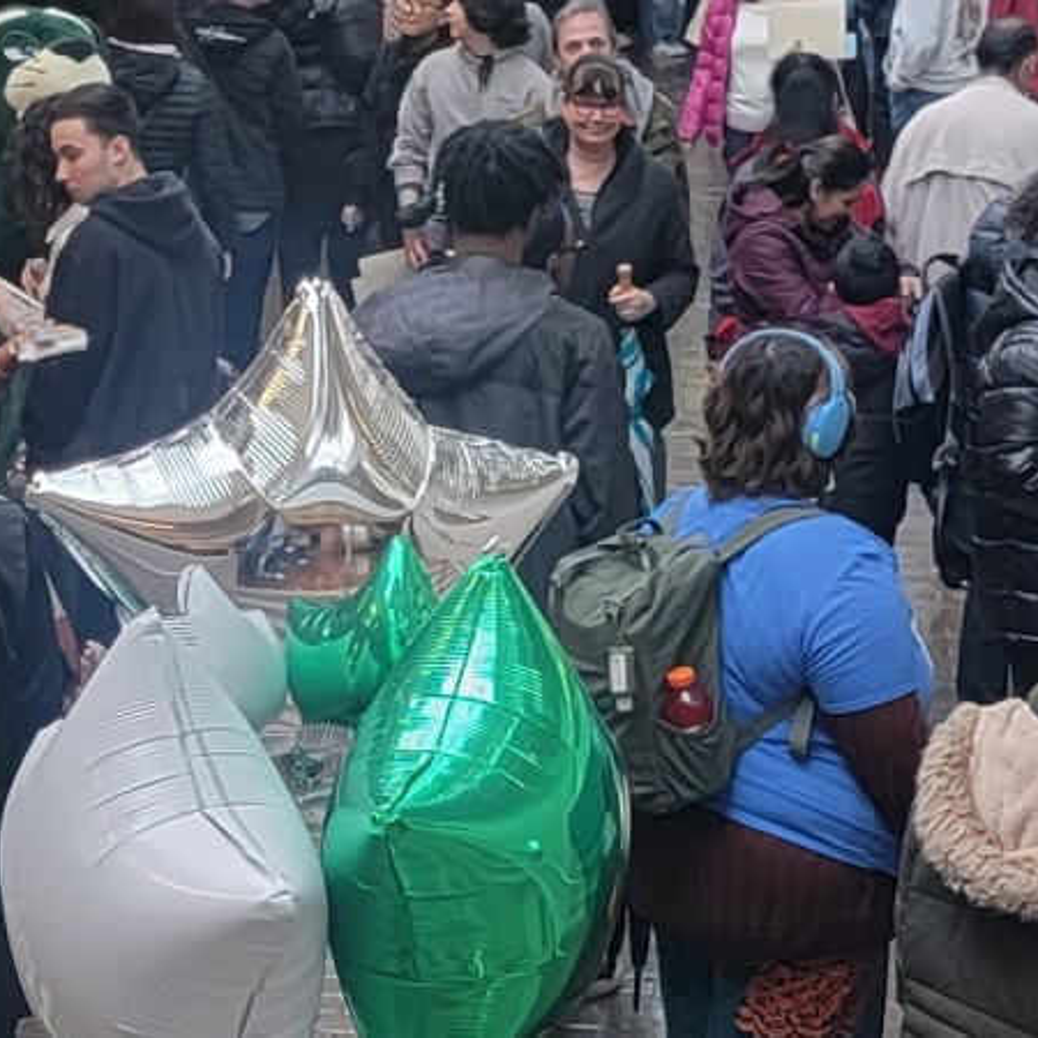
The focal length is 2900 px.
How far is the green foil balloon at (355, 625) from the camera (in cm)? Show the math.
Opposite edges: (288, 686), (437, 591)
Physical span ~ 21.1 cm
Apparent span = sqrt((437 - 288)**2 + (686 - 591)**2) = 177 px
Depth = focal length * physical span / apparent span = 2900 * 21.1 / 177 = 345.7 cm
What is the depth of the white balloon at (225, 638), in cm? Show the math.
Opposite edges: (183, 569), (283, 710)
Physical span ~ 19.3 cm
Apparent span = sqrt((283 - 183)**2 + (710 - 569)**2) = 173 px
Depth = focal length * physical span / apparent span = 2900 * 19.3 / 173 = 323.5 cm
